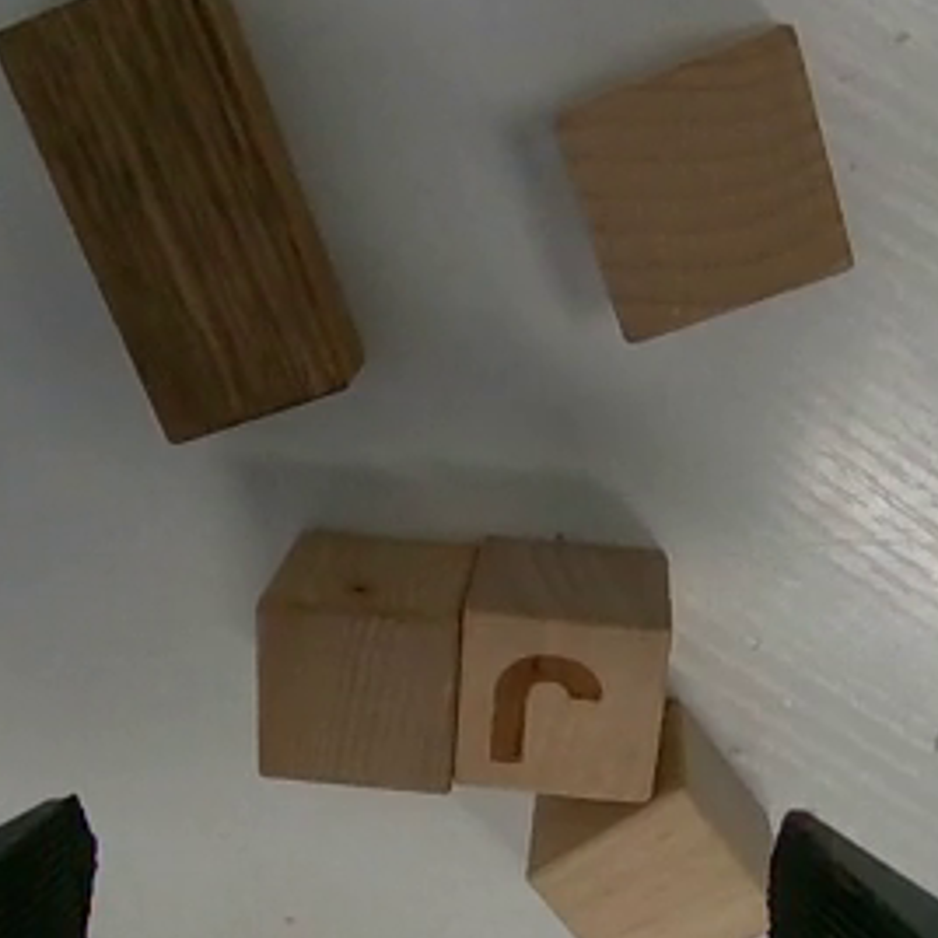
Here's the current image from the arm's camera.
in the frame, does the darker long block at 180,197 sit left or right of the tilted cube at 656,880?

left

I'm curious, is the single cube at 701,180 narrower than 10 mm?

No.

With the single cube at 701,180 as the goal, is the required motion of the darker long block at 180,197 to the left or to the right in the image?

right

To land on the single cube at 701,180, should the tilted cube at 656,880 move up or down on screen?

up

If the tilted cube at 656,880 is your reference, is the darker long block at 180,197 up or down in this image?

up

